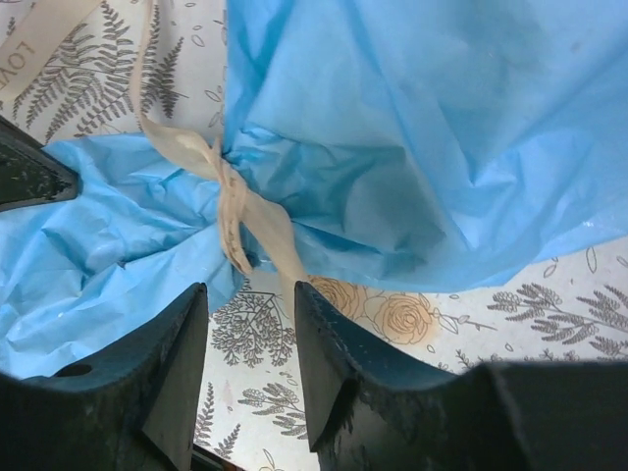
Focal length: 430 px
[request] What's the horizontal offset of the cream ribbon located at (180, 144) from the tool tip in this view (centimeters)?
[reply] Just about 3.3 centimeters to the left.
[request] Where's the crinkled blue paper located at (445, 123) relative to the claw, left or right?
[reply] I'm going with right.
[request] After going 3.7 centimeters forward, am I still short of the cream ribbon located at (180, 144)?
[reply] Yes
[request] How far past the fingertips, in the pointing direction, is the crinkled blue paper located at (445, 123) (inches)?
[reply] Approx. 2.0 inches.
